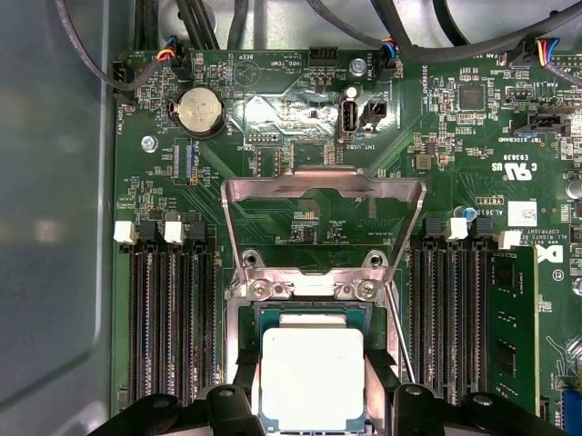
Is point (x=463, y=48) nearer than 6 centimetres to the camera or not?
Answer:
No.
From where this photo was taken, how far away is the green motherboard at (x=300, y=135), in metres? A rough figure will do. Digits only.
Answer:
0.16
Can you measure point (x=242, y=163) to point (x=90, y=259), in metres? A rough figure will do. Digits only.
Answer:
0.08
